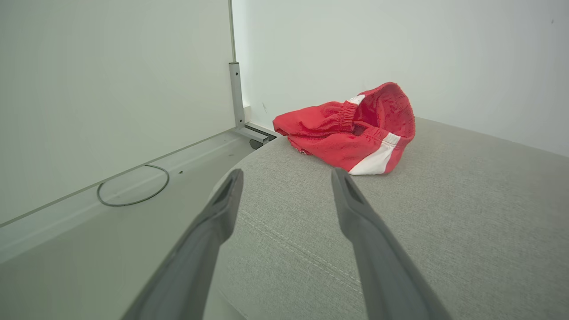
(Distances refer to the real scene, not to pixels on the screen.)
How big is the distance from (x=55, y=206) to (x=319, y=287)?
0.84 m

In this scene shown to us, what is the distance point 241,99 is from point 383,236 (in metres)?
1.02

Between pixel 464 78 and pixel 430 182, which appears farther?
pixel 464 78

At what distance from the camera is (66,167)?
2.002 feet

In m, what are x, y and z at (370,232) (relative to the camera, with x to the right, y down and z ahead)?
(0.030, 0.022, 0.075)

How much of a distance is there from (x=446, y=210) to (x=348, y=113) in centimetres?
17.8

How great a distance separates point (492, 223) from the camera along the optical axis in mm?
242

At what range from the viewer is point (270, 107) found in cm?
100.6

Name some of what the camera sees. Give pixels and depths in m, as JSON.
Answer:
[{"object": "garment", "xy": [350, 129], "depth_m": 0.331}]

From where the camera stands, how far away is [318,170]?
33.3 cm

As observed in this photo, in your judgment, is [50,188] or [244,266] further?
[50,188]

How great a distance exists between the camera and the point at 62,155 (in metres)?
0.59

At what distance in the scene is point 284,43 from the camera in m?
0.83

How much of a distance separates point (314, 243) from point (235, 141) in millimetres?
973

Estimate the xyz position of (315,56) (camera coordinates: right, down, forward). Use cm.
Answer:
(11.6, -41.4, 78.4)

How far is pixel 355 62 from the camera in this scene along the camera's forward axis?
2.350 ft

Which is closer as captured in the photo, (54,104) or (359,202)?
(359,202)

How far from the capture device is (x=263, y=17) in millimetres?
832
